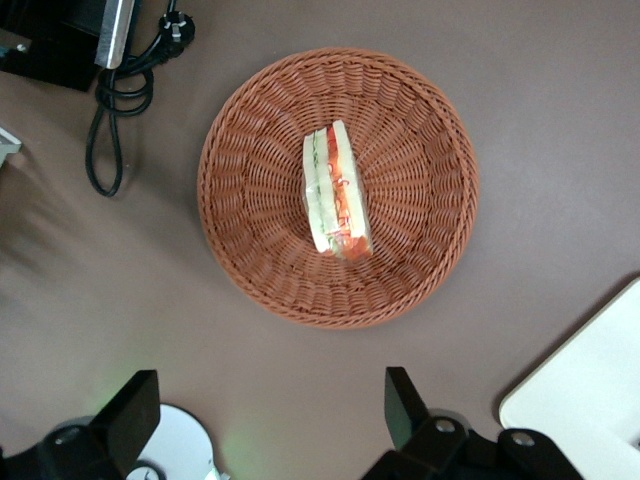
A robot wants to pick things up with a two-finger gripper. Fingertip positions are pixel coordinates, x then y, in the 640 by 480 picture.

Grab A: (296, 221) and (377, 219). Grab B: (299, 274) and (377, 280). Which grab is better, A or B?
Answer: A

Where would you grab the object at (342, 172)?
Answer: [[297, 222], [375, 215]]

